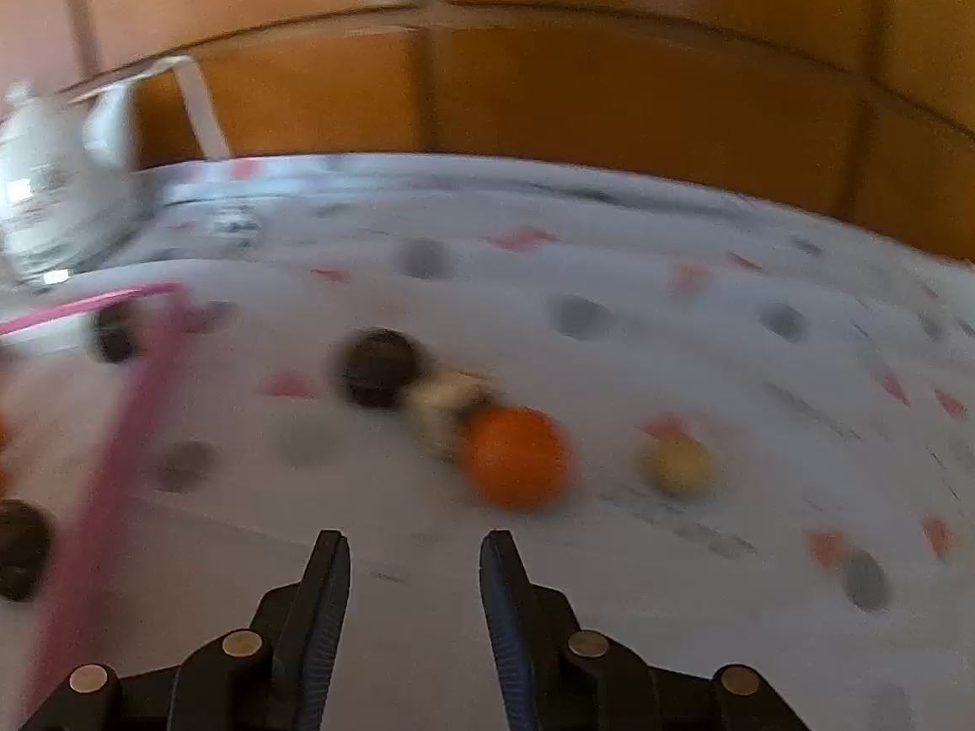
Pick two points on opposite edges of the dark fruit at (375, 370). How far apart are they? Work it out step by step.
Actual size ~ 4.0 cm
Edge pixels: (350, 402), (404, 335)
Size in the image = sqrt((404 - 350)**2 + (402 - 335)**2) = 86 px
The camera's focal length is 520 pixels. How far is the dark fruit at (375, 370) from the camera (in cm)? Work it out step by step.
Depth = focal length * actual size / size in the image = 520 * 4.0 / 86 = 24.2 cm
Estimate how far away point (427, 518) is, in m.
0.192
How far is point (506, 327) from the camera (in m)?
0.271
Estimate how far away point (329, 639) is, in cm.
8.5
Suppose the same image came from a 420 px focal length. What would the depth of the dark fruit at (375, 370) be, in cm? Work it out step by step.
Depth = focal length * actual size / size in the image = 420 * 4.0 / 86 = 19.5 cm
